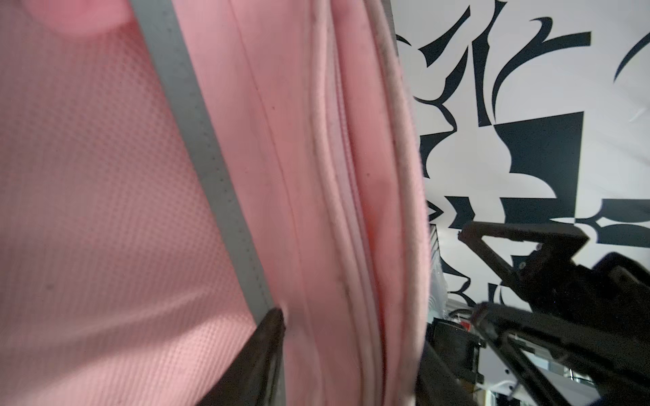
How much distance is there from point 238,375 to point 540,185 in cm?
64.1

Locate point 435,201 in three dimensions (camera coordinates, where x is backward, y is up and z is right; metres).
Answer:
(-0.647, -0.018, 0.292)

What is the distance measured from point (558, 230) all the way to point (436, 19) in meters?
0.484

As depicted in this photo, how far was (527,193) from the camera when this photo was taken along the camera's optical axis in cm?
50.9

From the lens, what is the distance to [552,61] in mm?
407

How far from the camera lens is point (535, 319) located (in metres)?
0.110

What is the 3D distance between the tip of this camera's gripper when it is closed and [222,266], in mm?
54

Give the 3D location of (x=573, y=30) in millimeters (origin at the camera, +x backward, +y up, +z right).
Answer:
(-378, 256, 403)

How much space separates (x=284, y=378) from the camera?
90mm

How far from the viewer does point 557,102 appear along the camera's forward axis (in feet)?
1.389

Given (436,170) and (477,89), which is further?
(436,170)

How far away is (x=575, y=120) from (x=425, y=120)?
0.882 ft

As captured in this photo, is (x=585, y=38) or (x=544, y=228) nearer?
(x=544, y=228)

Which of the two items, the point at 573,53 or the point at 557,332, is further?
the point at 573,53

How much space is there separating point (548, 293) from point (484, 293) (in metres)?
0.605

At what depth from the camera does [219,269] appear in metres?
0.103

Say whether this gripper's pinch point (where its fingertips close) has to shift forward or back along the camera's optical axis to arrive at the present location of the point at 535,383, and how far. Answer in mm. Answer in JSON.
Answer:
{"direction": "forward", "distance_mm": 22}

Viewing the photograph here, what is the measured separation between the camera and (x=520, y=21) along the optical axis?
0.410m

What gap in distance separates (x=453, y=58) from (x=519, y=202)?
1.114 feet

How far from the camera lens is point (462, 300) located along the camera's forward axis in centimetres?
73.1

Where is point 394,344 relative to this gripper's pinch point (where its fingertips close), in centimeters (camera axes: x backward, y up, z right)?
(2.5, 0.8, 1.9)

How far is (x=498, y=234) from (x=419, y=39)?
0.488 metres

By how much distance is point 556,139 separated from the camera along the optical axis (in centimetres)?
44.5

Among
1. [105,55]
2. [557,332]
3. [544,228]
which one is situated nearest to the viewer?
[105,55]

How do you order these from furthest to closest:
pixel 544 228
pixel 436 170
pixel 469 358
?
pixel 436 170 > pixel 469 358 > pixel 544 228

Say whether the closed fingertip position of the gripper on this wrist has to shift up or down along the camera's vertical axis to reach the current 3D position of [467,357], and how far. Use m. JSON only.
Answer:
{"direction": "down", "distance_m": 0.195}

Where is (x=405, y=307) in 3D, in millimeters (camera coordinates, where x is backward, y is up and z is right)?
(-67, -31, 21)
